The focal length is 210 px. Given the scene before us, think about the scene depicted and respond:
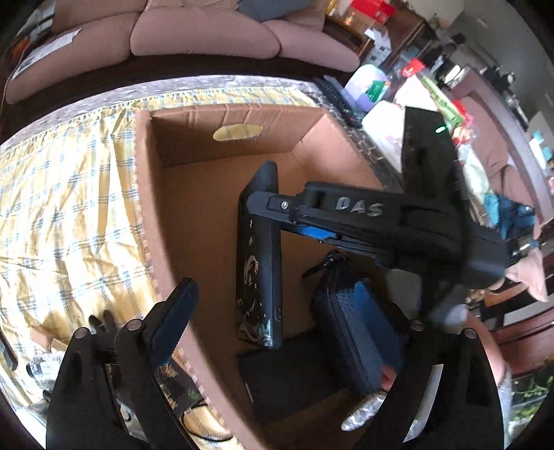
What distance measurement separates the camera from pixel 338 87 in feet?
1.507

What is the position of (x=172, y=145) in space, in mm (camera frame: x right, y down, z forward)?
(-109, -83, 199)

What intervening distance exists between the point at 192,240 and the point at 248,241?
66 mm

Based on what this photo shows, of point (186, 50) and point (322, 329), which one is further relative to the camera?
point (186, 50)

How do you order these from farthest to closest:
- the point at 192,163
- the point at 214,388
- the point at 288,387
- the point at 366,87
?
the point at 366,87 → the point at 192,163 → the point at 288,387 → the point at 214,388

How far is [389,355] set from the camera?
66 mm

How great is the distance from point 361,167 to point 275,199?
0.461ft

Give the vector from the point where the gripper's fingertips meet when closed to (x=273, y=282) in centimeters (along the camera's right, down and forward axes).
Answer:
(-0.1, 0.7, 1.7)

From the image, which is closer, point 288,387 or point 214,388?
point 214,388

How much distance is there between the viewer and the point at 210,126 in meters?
0.202

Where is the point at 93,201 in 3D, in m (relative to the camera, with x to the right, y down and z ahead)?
(-0.205, -0.024, 0.177)

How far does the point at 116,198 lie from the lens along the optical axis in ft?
0.628

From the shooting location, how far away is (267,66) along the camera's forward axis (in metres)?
0.797

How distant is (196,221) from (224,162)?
0.296ft

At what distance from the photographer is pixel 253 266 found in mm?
168

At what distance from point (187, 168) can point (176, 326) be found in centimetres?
20.7

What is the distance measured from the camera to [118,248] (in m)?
0.174

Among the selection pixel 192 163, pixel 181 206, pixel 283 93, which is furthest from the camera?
pixel 283 93

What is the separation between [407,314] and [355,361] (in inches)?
3.92

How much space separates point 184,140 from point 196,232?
99mm

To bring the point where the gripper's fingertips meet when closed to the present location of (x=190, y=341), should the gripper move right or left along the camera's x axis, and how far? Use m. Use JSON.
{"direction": "left", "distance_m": 0.046}

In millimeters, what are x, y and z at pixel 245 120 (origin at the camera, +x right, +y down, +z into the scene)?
(-32, -113, 216)

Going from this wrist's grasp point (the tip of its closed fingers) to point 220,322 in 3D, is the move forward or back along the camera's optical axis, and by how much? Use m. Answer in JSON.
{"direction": "forward", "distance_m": 0.053}

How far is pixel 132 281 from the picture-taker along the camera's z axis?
0.552ft

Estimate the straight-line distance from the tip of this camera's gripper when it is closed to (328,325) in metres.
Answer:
0.104

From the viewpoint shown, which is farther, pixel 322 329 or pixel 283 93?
pixel 283 93

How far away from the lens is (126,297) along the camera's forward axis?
159 millimetres
